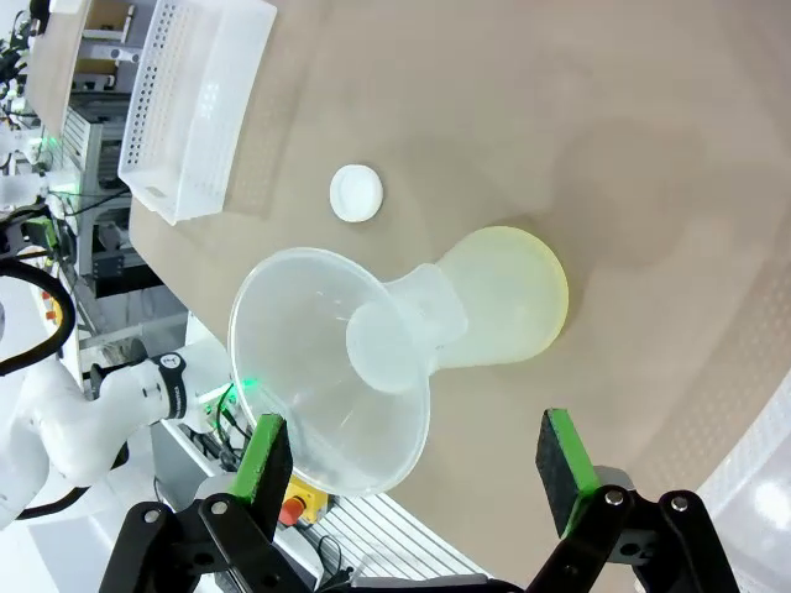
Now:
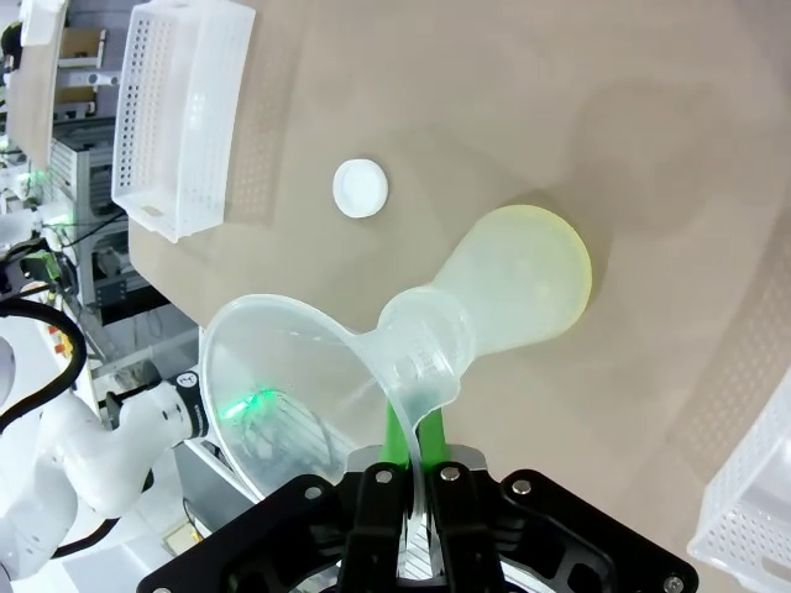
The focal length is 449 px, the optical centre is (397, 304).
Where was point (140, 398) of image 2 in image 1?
[122, 373]
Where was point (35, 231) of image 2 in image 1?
[40, 196]
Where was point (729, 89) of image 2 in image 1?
[725, 133]
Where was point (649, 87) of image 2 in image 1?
[645, 124]
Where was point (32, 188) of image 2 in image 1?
[43, 153]
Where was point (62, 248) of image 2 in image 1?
[65, 217]
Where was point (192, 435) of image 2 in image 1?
[169, 415]
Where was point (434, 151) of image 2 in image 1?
[430, 165]
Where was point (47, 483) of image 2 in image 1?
[22, 445]
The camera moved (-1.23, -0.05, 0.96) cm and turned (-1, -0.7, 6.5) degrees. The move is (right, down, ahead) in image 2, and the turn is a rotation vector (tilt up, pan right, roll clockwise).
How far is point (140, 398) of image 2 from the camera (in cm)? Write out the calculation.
Same point in image 1: (122, 373)
Lens distortion: too large to triangulate
Depth ≈ 65.9 cm
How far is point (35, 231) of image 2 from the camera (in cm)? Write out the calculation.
Same point in image 1: (40, 196)
Lens distortion: too large to triangulate
Depth ≈ 117.2 cm
